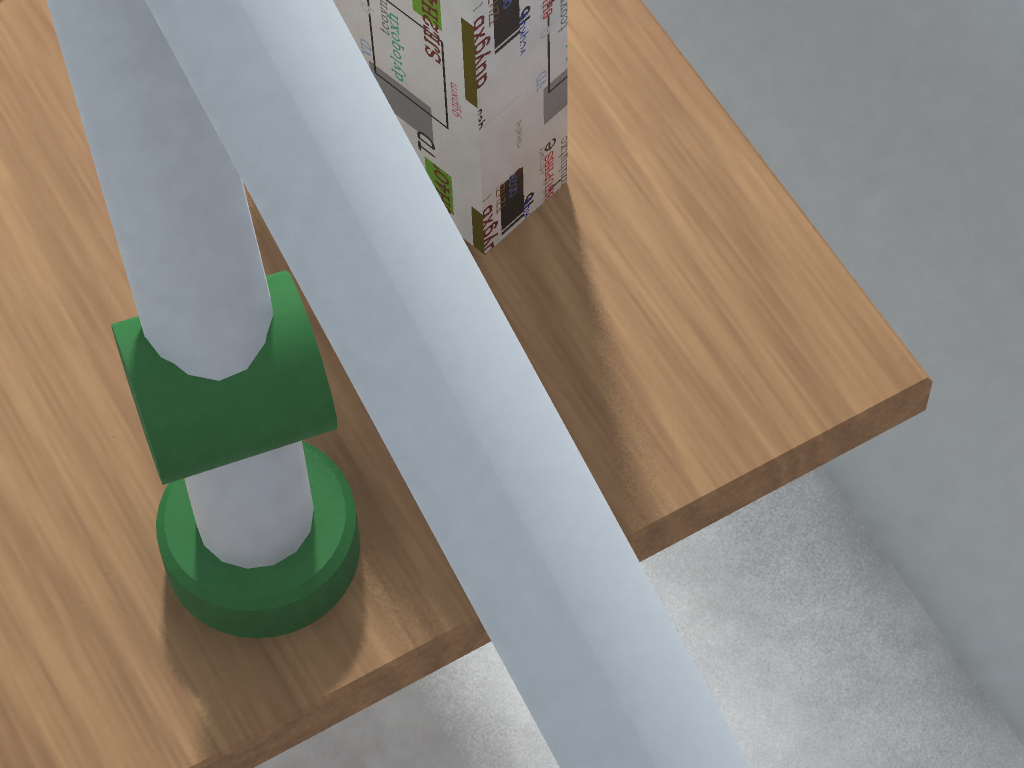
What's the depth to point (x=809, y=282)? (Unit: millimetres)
Looks like 1199 millimetres.

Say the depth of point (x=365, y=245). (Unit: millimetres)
I'd say 747 millimetres.

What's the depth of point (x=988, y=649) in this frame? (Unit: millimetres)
That's 1741 millimetres.

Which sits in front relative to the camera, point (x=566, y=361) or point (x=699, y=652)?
Point (x=566, y=361) sits closer.

